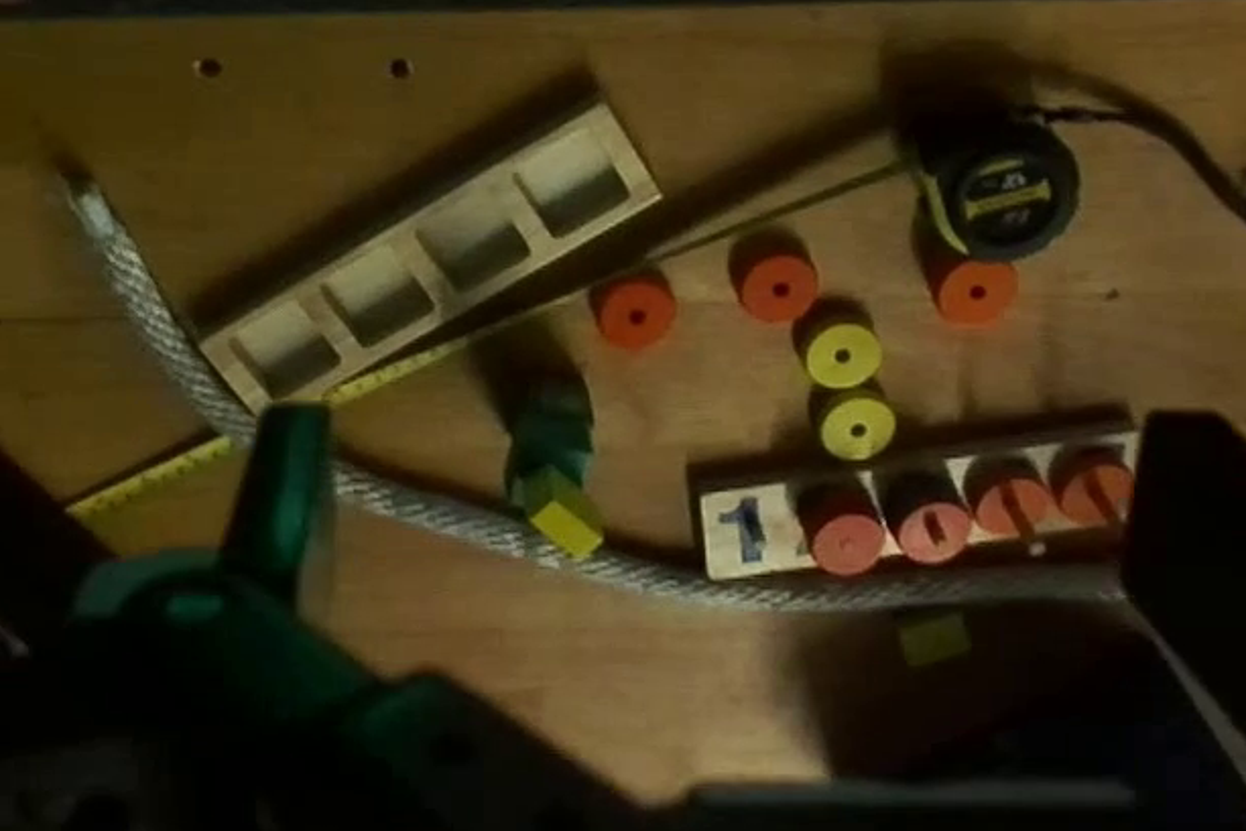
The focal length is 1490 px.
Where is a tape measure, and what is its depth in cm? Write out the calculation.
Location: (997, 169)
Opposite edges: (926, 201), (1077, 171)
Span in the image = sqrt((1077 - 926)**2 + (201 - 171)**2) = 154 px
True span ~ 6.3 cm
Depth = focal length * true span / span in the image = 1490 * 6.3 / 154 = 61.0 cm
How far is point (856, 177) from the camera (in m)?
0.663
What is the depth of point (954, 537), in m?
0.710
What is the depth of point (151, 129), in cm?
65.5
